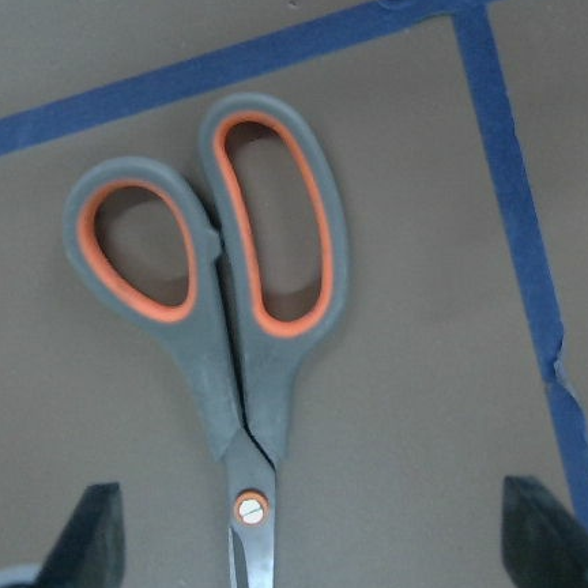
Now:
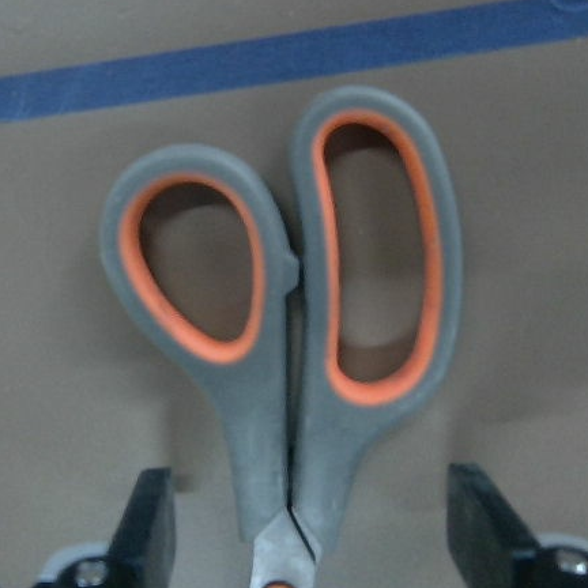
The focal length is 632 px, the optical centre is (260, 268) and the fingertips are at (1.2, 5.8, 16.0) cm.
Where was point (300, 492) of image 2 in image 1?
[251, 413]
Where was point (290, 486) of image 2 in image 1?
[244, 410]
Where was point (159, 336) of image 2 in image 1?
[122, 309]
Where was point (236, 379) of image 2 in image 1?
[186, 332]
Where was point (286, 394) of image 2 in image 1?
[228, 338]
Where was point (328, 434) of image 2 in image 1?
[264, 364]
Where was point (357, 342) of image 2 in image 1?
[277, 290]
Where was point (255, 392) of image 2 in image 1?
[202, 340]
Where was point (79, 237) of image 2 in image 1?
[48, 243]
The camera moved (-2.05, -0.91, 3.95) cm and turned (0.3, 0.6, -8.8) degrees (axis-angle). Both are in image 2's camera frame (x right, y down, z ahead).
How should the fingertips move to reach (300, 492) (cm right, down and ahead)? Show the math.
Match in image 1: (251, 413)
Lens distortion: small
Without the rotation = (251, 413) rotated by (-0.3, -0.6, 8.8) degrees = (222, 413)
Shift in y = 413 - 492 = -79 px
Pixels from centre = 413 - 268 = 145 px
Depth = (focal length * move down - pixels from centre * move ahead) / shift = (632 * (-0.91) - 145 * 3.95) / (-79) = (-575.12 - 572.75) / (-79) = -1147.87 / (-79) = 14.5 cm
Right of the camera = (x - centre x) * depth / focal length = (300 - 260) * 14.5 / 632 = 0.9 cm
Down from the camera = (y - centre y) * depth / focal length = (492 - 268) * 14.5 / 632 = 5.1 cm
From the fingertips = (right, down, depth) - fingertips = (0.9, 5.1, 14.5) - (1.2, 5.8, 16.0) = (-0.3, -0.7, -1.5) cm
Would the fingertips close on that exact spot? yes
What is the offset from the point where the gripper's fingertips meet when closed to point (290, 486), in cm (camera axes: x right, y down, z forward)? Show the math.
Match in image 1: (244, 410)
Lens distortion: small
Without the rotation = (244, 410) rotated by (-0.3, -0.6, 8.8) degrees = (216, 409)
Shift in y = 409 - 486 = -77 px
Pixels from centre = 409 - 268 = 141 px
Depth = (focal length * move down - pixels from centre * move ahead) / shift = (632 * (-0.91) - 141 * 3.95) / (-77) = (-575.12 - 556.95) / (-77) = -1132.07 / (-77) = 14.7 cm
Right of the camera = (x - centre x) * depth / focal length = (290 - 260) * 14.7 / 632 = 0.7 cm
Down from the camera = (y - centre y) * depth / focal length = (486 - 268) * 14.7 / 632 = 5.1 cm
From the fingertips = (right, down, depth) - fingertips = (0.7, 5.1, 14.7) - (1.2, 5.8, 16.0) = (-0.5, -0.7, -1.3) cm
Would the fingertips close on that exact spot? yes
